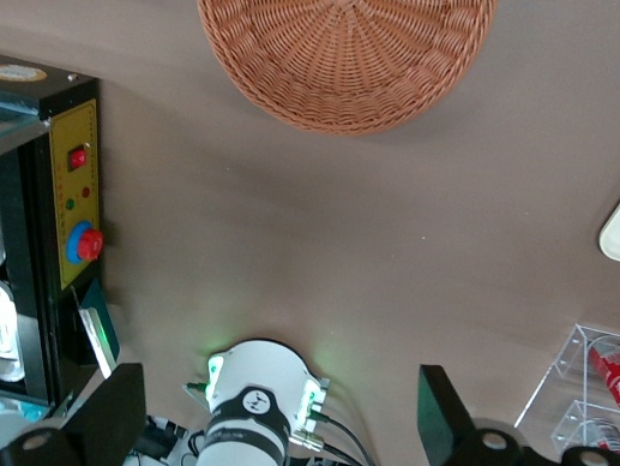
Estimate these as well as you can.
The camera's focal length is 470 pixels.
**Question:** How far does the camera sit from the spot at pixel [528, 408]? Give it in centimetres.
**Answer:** 74.3 cm.

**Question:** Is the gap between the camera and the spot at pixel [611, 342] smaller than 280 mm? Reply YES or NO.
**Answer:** NO

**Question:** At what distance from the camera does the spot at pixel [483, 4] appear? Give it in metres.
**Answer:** About 0.438 m.

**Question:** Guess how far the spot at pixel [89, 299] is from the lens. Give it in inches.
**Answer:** 26.0 in, roughly.

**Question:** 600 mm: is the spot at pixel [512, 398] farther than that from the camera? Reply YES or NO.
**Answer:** YES

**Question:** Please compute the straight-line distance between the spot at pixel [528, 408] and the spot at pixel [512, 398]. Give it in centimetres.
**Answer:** That's roughly 3.1 cm.

